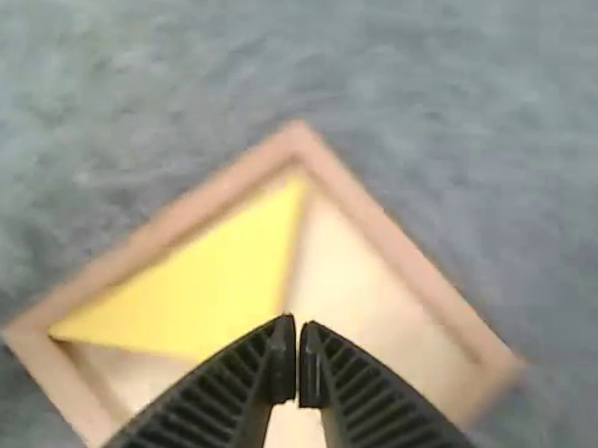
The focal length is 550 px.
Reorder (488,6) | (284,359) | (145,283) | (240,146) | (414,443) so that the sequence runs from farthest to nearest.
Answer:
(488,6), (240,146), (145,283), (284,359), (414,443)

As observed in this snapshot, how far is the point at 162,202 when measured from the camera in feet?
0.654

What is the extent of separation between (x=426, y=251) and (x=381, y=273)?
20 mm

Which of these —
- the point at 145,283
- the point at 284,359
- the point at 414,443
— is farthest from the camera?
the point at 145,283

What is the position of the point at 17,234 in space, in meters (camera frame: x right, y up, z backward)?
(-0.096, -0.004, -0.193)

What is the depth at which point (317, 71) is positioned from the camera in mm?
222

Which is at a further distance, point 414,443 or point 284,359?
point 284,359

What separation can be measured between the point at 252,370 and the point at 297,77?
0.465 ft

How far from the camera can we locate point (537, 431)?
7.43 inches

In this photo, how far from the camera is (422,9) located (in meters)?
0.235

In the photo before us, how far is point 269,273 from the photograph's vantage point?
0.615 ft

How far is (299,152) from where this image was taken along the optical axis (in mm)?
202

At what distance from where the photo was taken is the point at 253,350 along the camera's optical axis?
0.113 m

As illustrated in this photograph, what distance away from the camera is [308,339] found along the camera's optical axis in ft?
0.391

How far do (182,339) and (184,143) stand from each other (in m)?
0.072

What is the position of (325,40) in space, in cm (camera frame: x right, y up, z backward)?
(1.1, 7.4, -22.6)

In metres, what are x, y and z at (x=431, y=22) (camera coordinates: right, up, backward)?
(0.056, 0.084, -0.233)

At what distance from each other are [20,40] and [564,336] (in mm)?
231

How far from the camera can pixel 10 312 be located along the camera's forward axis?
0.185 metres

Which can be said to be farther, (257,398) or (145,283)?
(145,283)

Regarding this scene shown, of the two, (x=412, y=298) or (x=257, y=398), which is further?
(x=412, y=298)

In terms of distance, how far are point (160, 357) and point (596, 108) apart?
19.8cm
